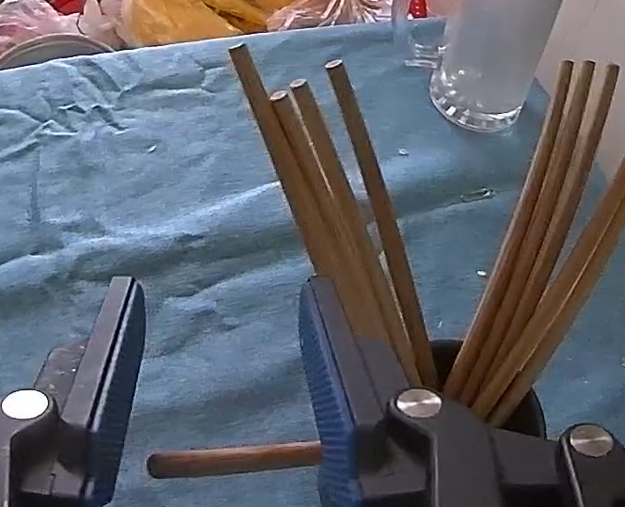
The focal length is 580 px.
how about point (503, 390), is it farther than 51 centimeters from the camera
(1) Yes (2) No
(2)

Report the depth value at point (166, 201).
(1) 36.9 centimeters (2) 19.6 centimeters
(1)

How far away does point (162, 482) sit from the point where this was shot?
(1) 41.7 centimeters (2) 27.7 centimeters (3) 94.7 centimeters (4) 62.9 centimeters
(2)

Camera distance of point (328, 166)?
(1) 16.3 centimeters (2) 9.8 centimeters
(1)

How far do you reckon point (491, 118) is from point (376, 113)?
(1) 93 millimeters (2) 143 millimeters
(1)

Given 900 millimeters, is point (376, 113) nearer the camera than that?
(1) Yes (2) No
(1)

